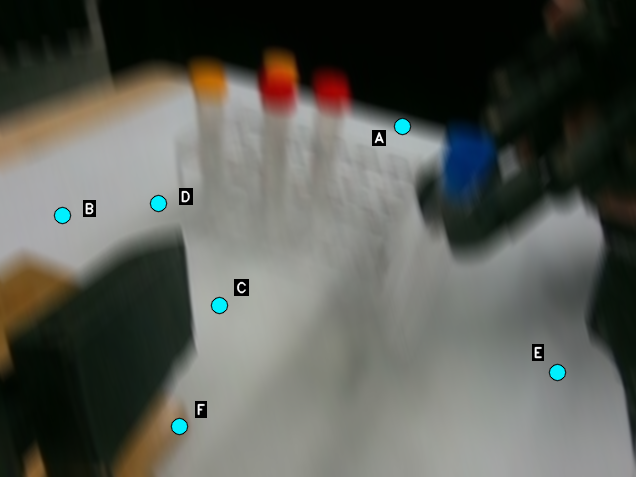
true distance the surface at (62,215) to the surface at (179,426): 8.1 in
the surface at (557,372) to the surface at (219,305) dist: 8.7 in
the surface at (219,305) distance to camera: 11.1 in
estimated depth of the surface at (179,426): 8.3 in
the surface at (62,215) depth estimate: 13.2 in
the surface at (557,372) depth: 10.3 in
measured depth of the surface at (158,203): 14.1 in
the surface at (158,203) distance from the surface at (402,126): 11.9 in
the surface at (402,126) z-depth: 20.4 in
